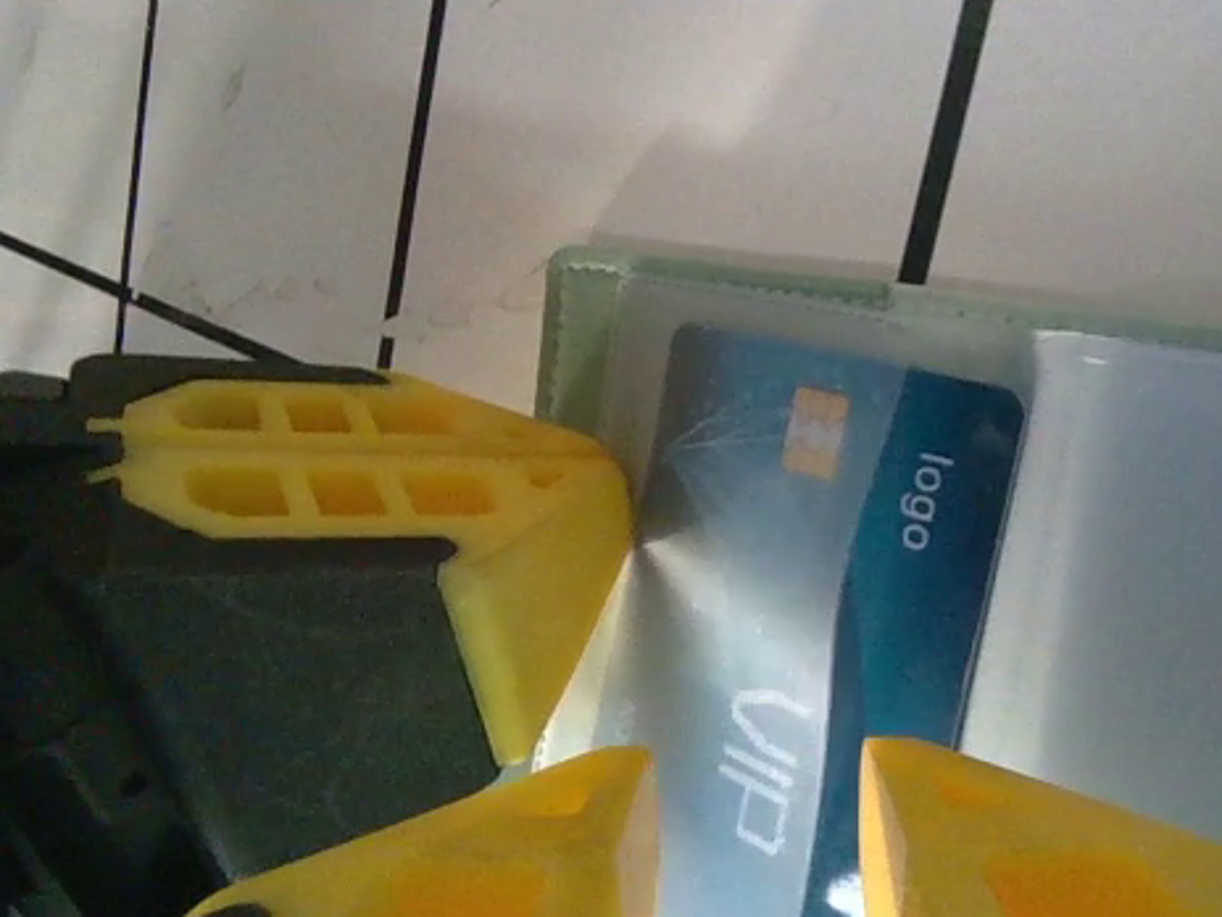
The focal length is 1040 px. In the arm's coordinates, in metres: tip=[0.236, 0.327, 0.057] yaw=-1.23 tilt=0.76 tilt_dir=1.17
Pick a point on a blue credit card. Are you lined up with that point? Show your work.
Blue credit card: at (823, 507)
Where the gripper would land, going straight down: (933, 706)
Gap right in the image: about -0.014 m
Gap up in the image: about 0.023 m
Image right, in the arm's axes = (cos(yaw), sin(yaw)) = (cos(-1.23), sin(-1.23)) = (0.334, -0.942)
Image up, in the arm's axes = (-sin(yaw), cos(yaw)) = (0.942, 0.334)
Move = gap right * image right + gap up * image up = -0.014 * (0.334, -0.942) + 0.023 * (0.942, 0.334) = (0.017, 0.021) m
New position = tip + move = (0.236, 0.327) + (0.017, 0.021) = (0.253, 0.348) m
Length of the move = sqrt(0.017^2 + 0.021^2) = 0.027 m
Lined up (within 0.02 m)? 0.027 >= 0.02, so no
